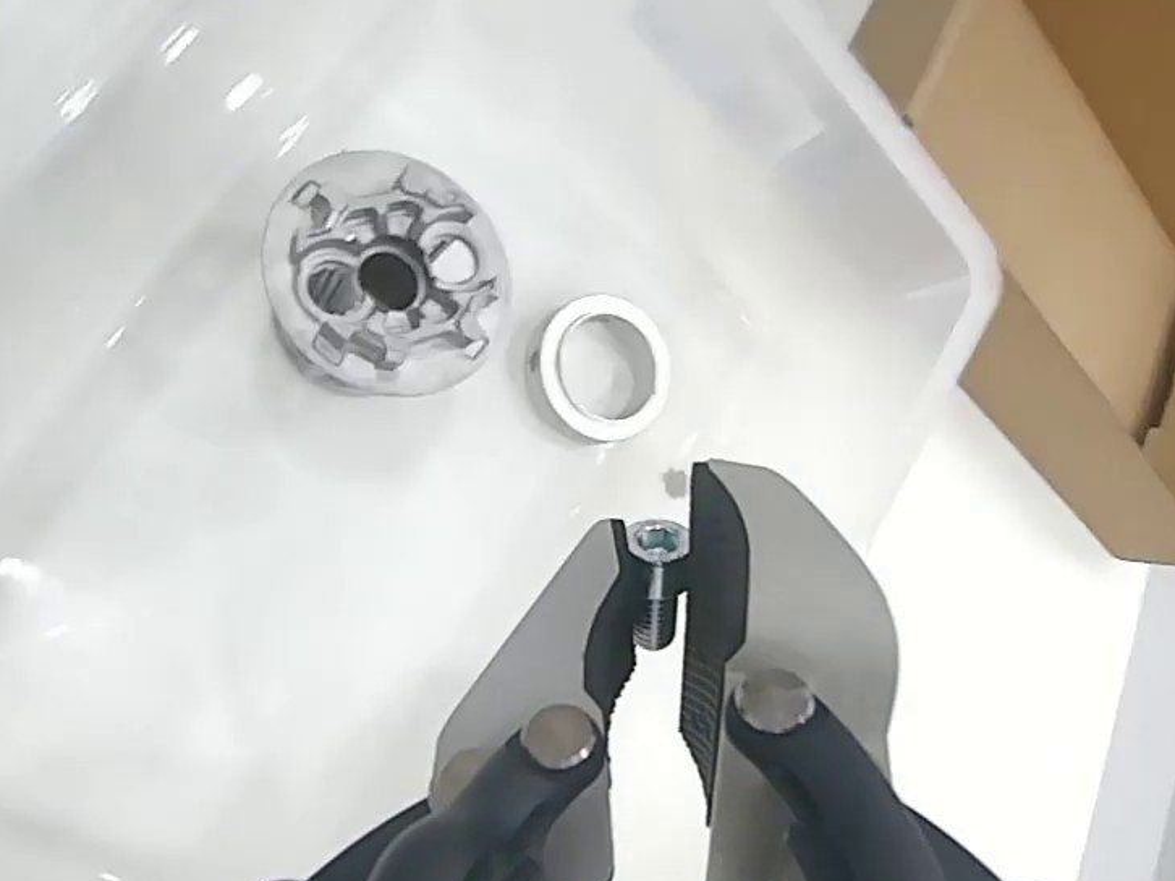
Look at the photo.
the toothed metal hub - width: 53 mm
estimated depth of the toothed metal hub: 178 mm
